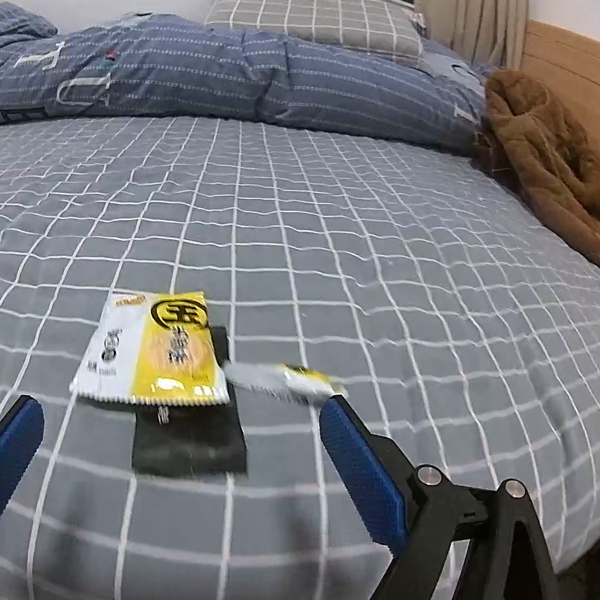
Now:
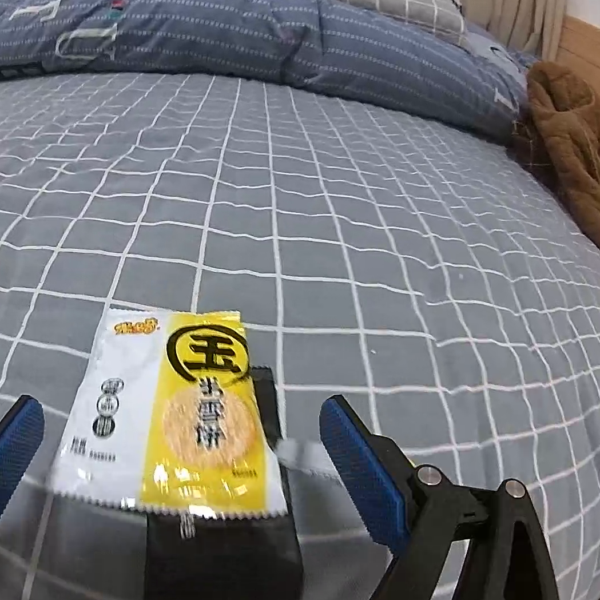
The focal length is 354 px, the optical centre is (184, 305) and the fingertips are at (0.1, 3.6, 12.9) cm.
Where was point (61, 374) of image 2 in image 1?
[78, 335]
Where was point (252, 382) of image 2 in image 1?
[209, 331]
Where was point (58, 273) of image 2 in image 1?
[74, 273]
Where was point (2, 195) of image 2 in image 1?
[24, 221]
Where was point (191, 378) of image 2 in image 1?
[167, 326]
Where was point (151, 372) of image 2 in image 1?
[140, 324]
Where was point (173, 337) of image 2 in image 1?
[155, 305]
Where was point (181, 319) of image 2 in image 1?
[162, 297]
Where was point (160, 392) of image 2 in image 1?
[145, 334]
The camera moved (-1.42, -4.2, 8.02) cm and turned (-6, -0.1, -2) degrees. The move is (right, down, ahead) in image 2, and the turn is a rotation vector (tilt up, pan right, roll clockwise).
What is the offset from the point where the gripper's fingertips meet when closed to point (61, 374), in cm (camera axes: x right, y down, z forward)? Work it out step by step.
In image 1: (78, 335)
Lens distortion: small
Corrected for the turn = (78, 335) rotated by (6, 0.1, 2) degrees = (79, 294)
Disparity in y = 294 − 374 = -80 px
Pixels from centre = 294 − 305 = -11 px
Depth = (focal length × move down − pixels from centre × move ahead) ÷ disparity = (354 × (-4.2) − (-11) × 8.02) ÷ (-80) = (-1486.8 − (-88.22)) ÷ (-80) = -1398.58 ÷ (-80) = 17.5 cm
Right of the camera ≈ -6.4 cm
Down from the camera ≈ 3.7 cm
Offset = (right, down, depth) − fingertips = (-6.4, 3.7, 17.5) − (0.1, 3.6, 12.9) = (-6.5, 0.1, 4.6) cm
Is that point where the fingertips would close? no
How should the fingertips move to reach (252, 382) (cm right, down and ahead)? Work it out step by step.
In image 1: (209, 331)
Lens distortion: small
Corrected for the turn = (209, 331) rotated by (6, 0.1, 2) degrees = (209, 295)
Disparity in y = 295 − 382 = -87 px
Pixels from centre = 295 − 305 = -10 px
Depth = (focal length × move down − pixels from centre × move ahead) ÷ disparity = (354 × (-4.2) − (-10) × 8.02) ÷ (-87) = (-1486.8 − (-80.2)) ÷ (-87) = -1406.6 ÷ (-87) = 16.2 cm
Right of the camera ≈ 3.2 cm
Down from the camera ≈ 3.7 cm
Offset = (right, down, depth) − fingertips = (3.2, 3.7, 16.2) − (0.1, 3.6, 12.9) = (3.1, 0.1, 3.3) cm
Is that point where the fingertips would close? no
